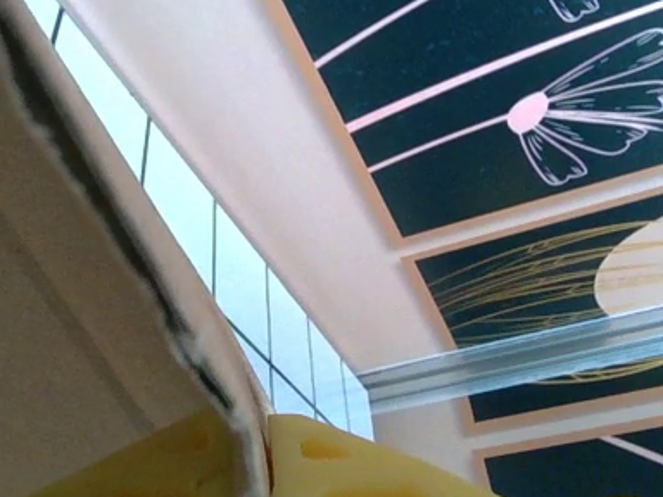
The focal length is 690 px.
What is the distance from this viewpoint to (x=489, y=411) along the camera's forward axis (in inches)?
34.01

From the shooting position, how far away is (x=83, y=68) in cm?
38.8

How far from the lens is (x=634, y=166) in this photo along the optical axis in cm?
62.5

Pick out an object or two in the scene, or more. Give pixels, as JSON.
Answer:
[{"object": "paper box", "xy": [125, 247]}]

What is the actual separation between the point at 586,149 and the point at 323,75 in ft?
0.802

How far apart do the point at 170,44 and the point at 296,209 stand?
0.693 feet

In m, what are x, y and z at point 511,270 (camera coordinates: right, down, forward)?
(0.184, 0.021, 0.740)

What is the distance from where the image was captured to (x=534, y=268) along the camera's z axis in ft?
2.432

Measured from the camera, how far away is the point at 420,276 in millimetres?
732

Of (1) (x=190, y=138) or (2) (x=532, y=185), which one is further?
(2) (x=532, y=185)

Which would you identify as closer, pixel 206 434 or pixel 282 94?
pixel 206 434

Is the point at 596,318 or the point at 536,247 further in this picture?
the point at 596,318

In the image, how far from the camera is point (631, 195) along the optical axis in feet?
2.163

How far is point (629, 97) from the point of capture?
0.556 metres

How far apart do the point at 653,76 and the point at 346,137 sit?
23.5 cm

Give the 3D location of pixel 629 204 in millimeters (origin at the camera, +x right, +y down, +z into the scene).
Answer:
(273, -42, 669)

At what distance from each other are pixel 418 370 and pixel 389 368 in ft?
0.119

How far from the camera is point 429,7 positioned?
0.466m
